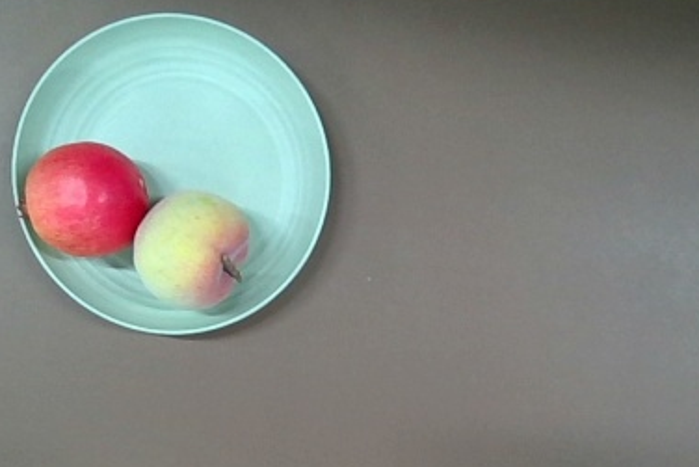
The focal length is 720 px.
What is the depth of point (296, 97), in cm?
51.7
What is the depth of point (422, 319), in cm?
54.7
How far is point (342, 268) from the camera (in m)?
0.543
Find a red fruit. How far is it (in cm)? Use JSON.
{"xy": [86, 200], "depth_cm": 46.7}
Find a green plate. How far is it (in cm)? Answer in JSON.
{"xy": [209, 90], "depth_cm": 52.8}
